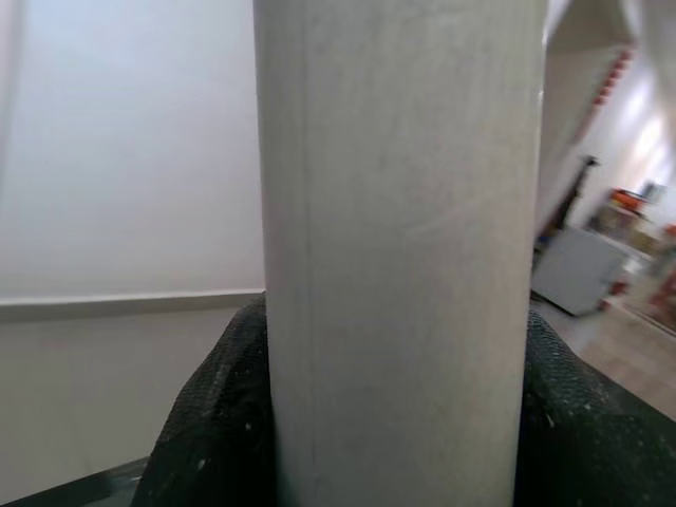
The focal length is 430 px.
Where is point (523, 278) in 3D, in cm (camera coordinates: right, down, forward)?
(2.5, 0.3, 5.7)

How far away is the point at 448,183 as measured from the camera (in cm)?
5.3

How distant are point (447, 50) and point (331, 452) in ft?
0.175

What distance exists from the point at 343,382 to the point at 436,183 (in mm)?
28

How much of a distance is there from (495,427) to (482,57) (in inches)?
1.89

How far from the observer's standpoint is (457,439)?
56 mm

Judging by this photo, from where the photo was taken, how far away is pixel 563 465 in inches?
2.21

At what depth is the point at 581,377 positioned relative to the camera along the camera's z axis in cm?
6.2

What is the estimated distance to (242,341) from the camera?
71mm

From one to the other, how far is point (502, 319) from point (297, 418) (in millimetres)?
30

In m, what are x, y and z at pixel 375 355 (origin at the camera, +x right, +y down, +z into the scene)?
(0.005, 0.012, 0.054)

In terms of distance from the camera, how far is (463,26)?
5.3 cm

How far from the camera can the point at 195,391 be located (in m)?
0.064

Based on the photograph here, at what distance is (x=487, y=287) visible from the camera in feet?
0.179

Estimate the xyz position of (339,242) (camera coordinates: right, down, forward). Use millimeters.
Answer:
(0, -2, 54)

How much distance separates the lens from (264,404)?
2.44 inches

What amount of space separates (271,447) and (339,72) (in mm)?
52
